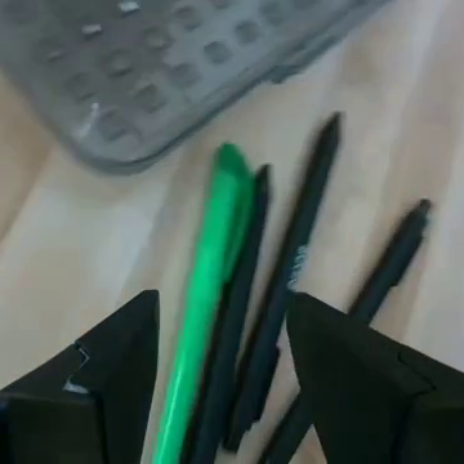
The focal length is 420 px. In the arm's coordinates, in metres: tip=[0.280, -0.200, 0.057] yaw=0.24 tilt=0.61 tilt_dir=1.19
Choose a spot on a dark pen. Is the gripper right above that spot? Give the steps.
Dark pen: pixel (241, 311)
Spot straight below the gripper: (163, 305)
Offset right in the image ≈ 0.031 m
Offset up in the image ≈ -0.003 m
Image right, in the arm's axes = (cos(yaw), sin(yaw)) = (cos(0.24), sin(0.24)) = (0.971, 0.238)
Image up, in the arm's axes = (-sin(yaw), cos(yaw)) = (-0.238, 0.971)
Move = offset right · image right + offset up · image up = 0.031 · (0.971, 0.238) + (-0.003) · (-0.238, 0.971) = (0.031, 0.004) m
Goal = tip + move = (0.280, -0.200) + (0.031, 0.004) = (0.311, -0.196) m
Length of the move = √(0.031² + 0.004²) = 0.031 m
Lined up (within 0.02 m)? 0.031 ≥ 0.02, so no
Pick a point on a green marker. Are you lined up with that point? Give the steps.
Green marker: pixel (203, 284)
Spot straight below the gripper: (163, 305)
Offset right in the image ≈ 0.015 m
Offset up in the image ≈ 0.008 m
Image right, in the arm's axes = (cos(yaw), sin(yaw)) = (cos(0.24), sin(0.24)) = (0.971, 0.238)
Image up, in the arm's axes = (-sin(yaw), cos(yaw)) = (-0.238, 0.971)
Move = offset right · image right + offset up · image up = 0.015 · (0.971, 0.238) + 0.008 · (-0.238, 0.971) = (0.013, 0.011) m
Goal = tip + move = (0.280, -0.200) + (0.013, 0.011) = (0.293, -0.189) m
Length of the move = √(0.013² + 0.011²) = 0.017 m
Lined up (within 0.02 m)? 0.017 < 0.02, so yes
